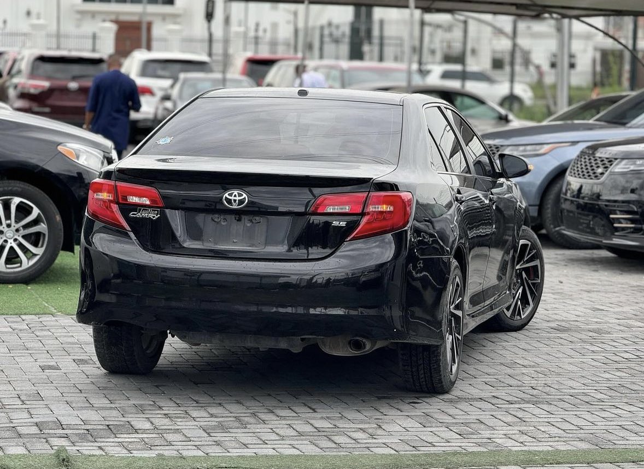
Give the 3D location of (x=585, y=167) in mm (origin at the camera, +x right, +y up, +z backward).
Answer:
(2432, 615, -11500)

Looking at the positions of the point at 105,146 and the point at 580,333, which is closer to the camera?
the point at 580,333

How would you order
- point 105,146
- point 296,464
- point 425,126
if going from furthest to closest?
point 105,146, point 425,126, point 296,464

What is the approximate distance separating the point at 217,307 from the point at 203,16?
6531cm

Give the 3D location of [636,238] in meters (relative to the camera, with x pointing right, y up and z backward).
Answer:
(2.76, -0.03, -10.95)

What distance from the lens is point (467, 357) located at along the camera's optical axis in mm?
7410

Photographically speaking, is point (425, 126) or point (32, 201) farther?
point (32, 201)

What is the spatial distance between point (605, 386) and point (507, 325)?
163cm

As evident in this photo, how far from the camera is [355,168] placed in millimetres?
5832

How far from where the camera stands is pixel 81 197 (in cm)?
929

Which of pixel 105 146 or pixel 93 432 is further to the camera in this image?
pixel 105 146

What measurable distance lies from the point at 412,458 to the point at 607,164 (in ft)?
22.0

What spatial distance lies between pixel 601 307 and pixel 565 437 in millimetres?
3952

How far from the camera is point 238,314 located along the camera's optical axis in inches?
223

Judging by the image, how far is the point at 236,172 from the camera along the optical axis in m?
5.73

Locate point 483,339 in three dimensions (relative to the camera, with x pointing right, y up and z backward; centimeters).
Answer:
(104, -68, -802)

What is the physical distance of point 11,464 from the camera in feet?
15.8

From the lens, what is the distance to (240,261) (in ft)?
18.6

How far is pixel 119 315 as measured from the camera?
5.87m

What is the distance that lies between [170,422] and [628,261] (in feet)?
24.8

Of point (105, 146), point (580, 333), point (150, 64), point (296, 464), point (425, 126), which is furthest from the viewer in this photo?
point (150, 64)

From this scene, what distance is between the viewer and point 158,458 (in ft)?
16.4

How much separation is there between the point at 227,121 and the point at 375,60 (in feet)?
153
